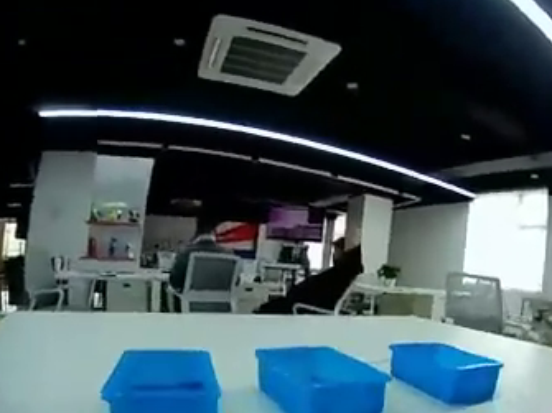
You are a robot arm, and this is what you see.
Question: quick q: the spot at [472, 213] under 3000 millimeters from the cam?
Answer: Nope

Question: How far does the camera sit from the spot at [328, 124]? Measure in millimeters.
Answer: 3892 millimeters or so.

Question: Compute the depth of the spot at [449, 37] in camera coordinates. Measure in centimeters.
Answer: Estimated at 209.7 centimeters.

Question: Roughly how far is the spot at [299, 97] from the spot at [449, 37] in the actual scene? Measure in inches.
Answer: approx 62.8 inches

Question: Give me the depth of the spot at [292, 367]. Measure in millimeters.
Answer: I'd estimate 464 millimeters.

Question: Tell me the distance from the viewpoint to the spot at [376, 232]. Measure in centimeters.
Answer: About 513.6 centimeters from the camera.

